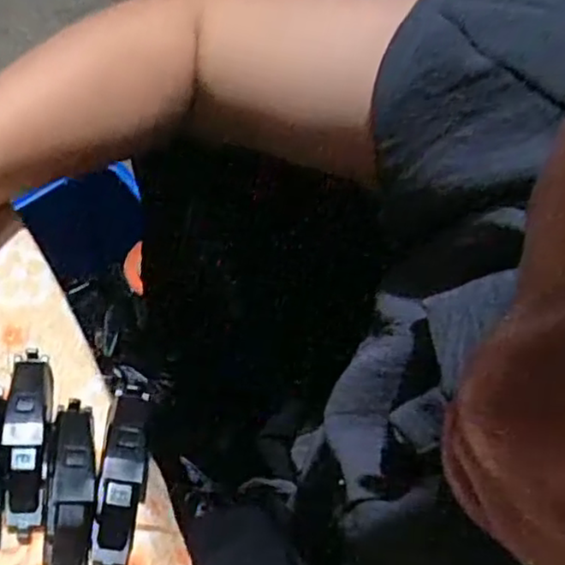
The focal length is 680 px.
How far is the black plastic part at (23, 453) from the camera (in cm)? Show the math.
Endpoints: (34, 349), (17, 532)
True size ≈ 8.2 cm
Apparent size = sqrt((34 - 17)^2 + (532 - 349)^2) = 184 px
Distance from the camera = focal length * true size / apparent size = 680 * 8.2 / 184 = 30.3 cm
